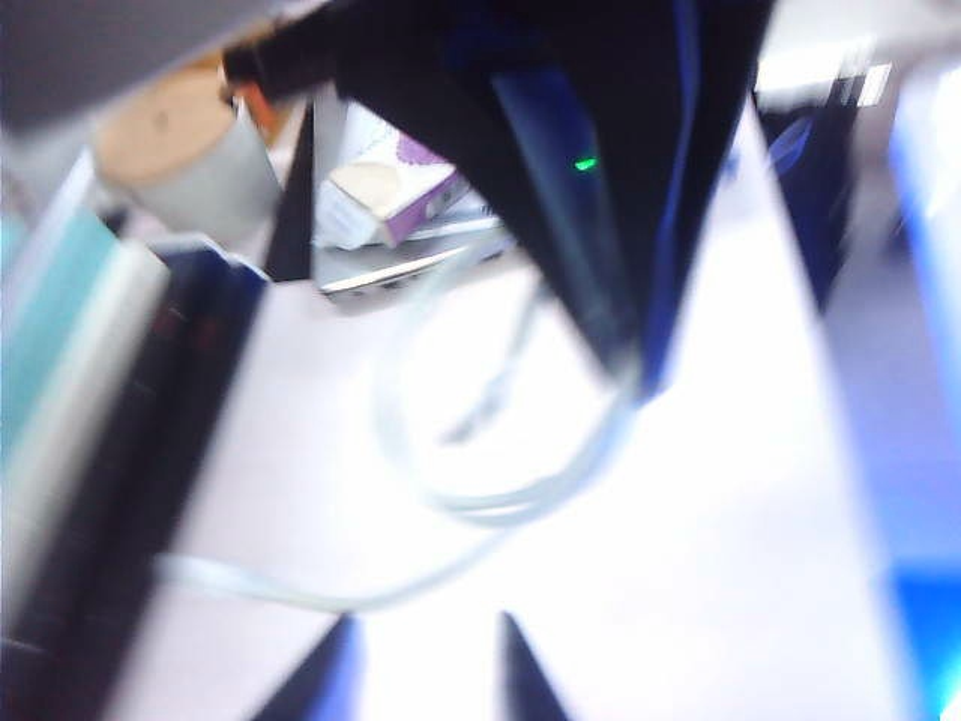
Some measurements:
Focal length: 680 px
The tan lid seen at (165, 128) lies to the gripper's left.
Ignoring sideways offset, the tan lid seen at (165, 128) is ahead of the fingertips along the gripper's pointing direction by 37.7 cm.
